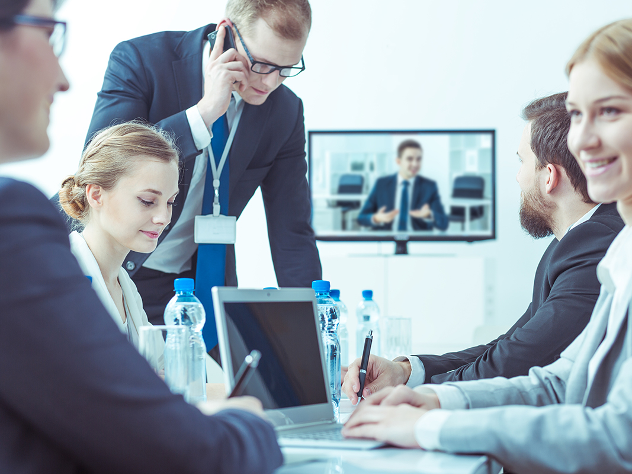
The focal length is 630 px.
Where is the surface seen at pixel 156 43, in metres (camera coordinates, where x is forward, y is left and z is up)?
(2.12, 0.54, 0.65)

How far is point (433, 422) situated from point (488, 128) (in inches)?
148

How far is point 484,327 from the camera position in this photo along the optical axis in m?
2.78

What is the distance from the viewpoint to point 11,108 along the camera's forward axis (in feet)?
2.16

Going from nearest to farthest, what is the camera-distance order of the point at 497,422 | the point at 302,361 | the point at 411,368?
the point at 497,422 → the point at 302,361 → the point at 411,368

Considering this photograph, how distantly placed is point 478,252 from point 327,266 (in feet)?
3.91

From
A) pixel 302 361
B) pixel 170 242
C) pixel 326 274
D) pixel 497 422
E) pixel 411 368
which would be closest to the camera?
pixel 497 422

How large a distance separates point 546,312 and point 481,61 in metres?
3.42

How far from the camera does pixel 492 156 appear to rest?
417cm

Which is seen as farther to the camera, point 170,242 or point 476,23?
point 476,23

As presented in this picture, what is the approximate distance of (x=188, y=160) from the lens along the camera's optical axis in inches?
82.9

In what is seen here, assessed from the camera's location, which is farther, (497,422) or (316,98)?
(316,98)

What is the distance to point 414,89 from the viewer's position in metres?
4.59

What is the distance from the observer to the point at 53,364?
22.5 inches

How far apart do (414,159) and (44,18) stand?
12.0 feet

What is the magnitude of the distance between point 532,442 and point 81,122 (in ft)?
14.2

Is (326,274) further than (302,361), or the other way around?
(326,274)

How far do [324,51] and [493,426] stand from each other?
4.07 meters

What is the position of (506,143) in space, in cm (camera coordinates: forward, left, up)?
(452, -135, 67)

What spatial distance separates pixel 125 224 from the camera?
5.94 feet

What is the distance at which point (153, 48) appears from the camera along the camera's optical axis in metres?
2.11

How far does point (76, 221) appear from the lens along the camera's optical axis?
199 cm

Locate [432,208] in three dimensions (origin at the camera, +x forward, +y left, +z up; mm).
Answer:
(4203, -771, 186)
